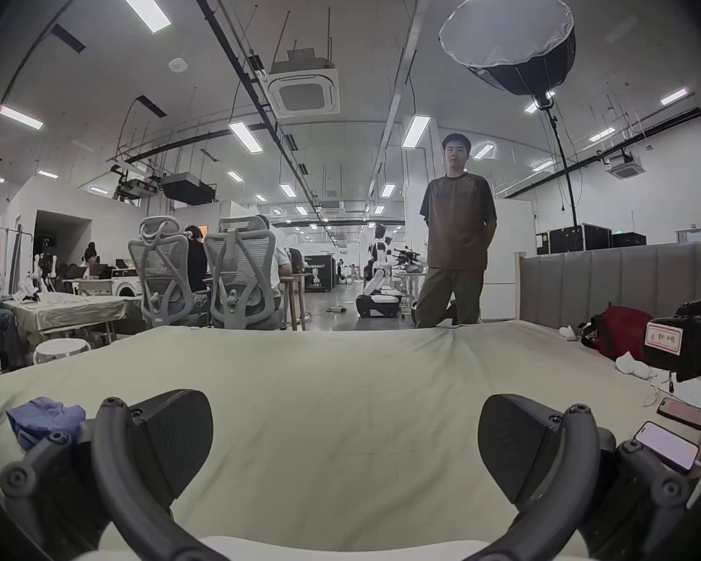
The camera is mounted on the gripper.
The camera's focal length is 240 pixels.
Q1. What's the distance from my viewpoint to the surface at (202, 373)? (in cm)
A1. about 56.3 centimetres

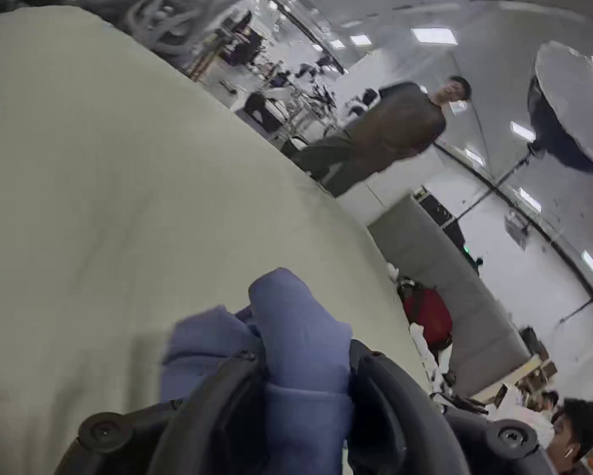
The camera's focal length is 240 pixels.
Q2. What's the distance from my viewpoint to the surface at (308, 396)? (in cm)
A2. about 7.5 centimetres

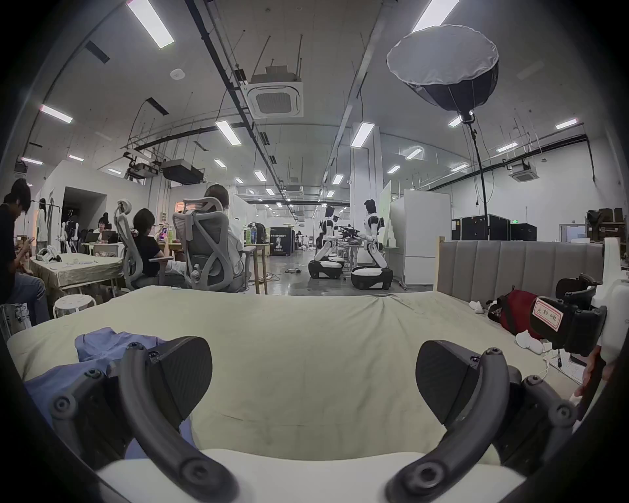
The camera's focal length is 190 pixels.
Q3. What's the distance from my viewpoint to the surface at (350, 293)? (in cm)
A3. about 286.0 centimetres

